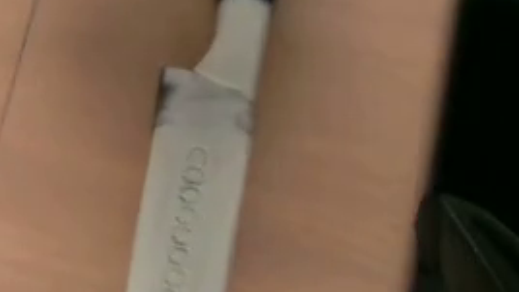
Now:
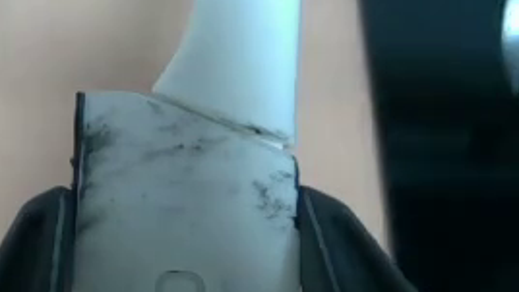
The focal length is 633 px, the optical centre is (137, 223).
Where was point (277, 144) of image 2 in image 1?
moved
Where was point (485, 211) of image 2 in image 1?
out of view
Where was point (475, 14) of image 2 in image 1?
out of view
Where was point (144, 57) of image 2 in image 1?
out of view
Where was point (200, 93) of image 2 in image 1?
moved
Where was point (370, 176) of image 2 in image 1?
out of view
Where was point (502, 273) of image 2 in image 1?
out of view
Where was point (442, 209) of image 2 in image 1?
out of view
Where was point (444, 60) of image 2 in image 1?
out of view
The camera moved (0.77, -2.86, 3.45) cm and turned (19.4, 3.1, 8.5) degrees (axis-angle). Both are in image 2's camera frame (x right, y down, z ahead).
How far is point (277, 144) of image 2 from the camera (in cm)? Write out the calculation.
In image 1: it moved, so can't triangulate
Estimated depth ≈ 12.9 cm
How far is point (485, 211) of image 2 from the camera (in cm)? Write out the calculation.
In image 1: out of view, so can't triangulate
Estimated depth ≈ 28.9 cm
